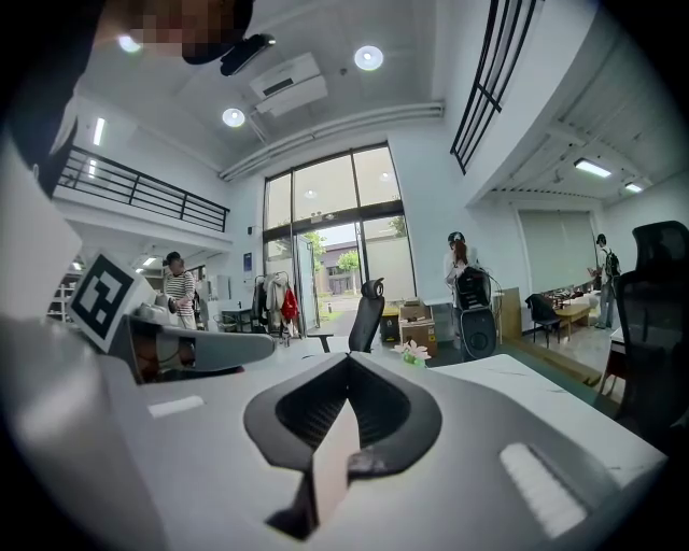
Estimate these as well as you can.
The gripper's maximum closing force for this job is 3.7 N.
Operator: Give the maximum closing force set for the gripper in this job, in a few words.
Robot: 3.7 N
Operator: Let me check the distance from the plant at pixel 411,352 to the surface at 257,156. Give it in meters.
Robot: about 4.89 m
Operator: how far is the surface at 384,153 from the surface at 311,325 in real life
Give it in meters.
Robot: about 4.31 m
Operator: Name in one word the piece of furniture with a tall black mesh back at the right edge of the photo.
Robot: Chair
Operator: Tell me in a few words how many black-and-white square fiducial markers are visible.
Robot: One marker
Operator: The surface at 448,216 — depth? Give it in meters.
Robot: about 2.51 m
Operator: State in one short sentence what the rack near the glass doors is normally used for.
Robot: It is used for hanging clothes.
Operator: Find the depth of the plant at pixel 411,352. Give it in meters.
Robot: about 0.42 m
